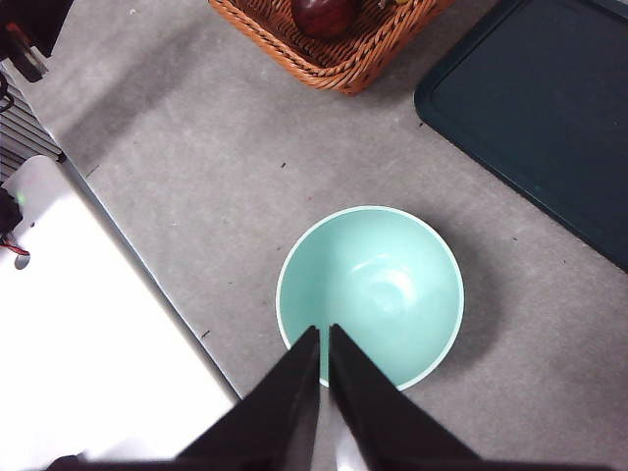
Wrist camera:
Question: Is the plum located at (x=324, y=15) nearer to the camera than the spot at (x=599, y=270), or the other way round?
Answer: I'd say the spot at (x=599, y=270).

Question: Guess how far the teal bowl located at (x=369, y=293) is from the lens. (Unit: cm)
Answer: It's roughly 33.5 cm from the lens.

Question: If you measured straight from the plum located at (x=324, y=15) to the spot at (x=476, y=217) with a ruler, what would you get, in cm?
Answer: Roughly 20.6 cm in a straight line.

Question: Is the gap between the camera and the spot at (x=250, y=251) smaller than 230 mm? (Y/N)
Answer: N

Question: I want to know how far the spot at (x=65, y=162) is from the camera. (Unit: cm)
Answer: Somewhere near 47.7 cm.

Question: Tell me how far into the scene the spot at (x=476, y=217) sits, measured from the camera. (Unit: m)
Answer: The spot at (x=476, y=217) sits about 0.328 m away.

